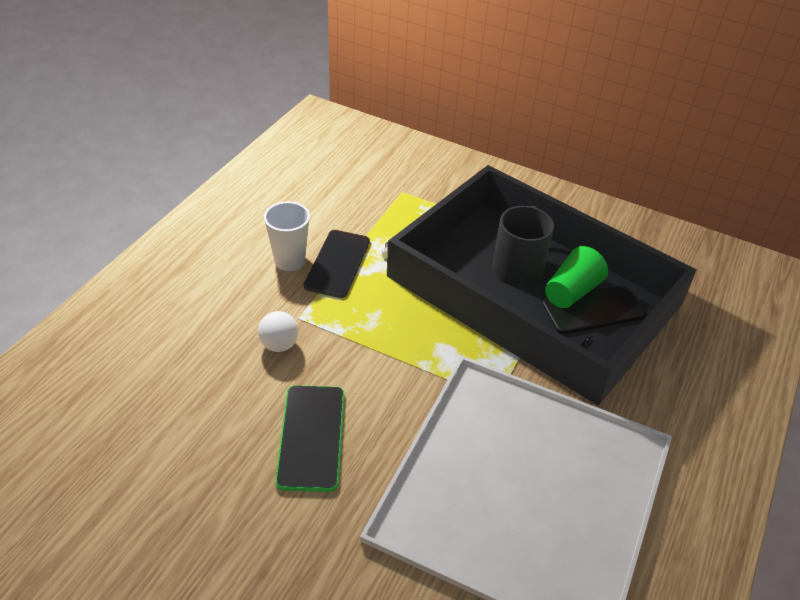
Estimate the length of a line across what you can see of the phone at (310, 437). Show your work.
Actual span ≈ 7.6 cm
Opposite edges: (281, 436), (340, 440)
Apparent span = √((340 − 281)² + (440 − 436)²) = 59 px
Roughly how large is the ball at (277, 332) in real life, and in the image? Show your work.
Actual span ≈ 5.5 cm
Opposite edges: (258, 332), (298, 332)
Apparent span = 298 − 258 = 40 px
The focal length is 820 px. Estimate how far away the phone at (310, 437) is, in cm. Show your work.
Distance from the camera = focal length × actual span ÷ apparent span = 820 × 7.6 ÷ 59 = 105.6 cm
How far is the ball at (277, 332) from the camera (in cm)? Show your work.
Distance from the camera = focal length × actual span ÷ apparent span = 820 × 5.5 ÷ 40 = 112.8 cm
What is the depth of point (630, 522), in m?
0.989
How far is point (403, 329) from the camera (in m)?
1.198
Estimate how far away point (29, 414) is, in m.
1.064
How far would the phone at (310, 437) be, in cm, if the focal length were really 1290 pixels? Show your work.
Distance from the camera = focal length × actual span ÷ apparent span = 1290 × 7.6 ÷ 59 = 166.2 cm
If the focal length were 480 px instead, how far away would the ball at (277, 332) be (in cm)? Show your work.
Distance from the camera = focal length × actual span ÷ apparent span = 480 × 5.5 ÷ 40 = 66.0 cm
